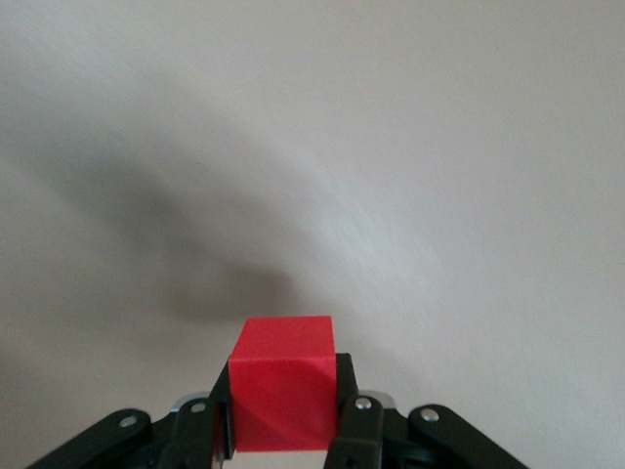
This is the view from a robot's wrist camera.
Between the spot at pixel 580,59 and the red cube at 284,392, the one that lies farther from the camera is the spot at pixel 580,59.
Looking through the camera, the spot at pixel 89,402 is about twenty-one centimetres away.
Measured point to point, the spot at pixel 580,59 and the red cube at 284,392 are twenty-five centimetres apart.
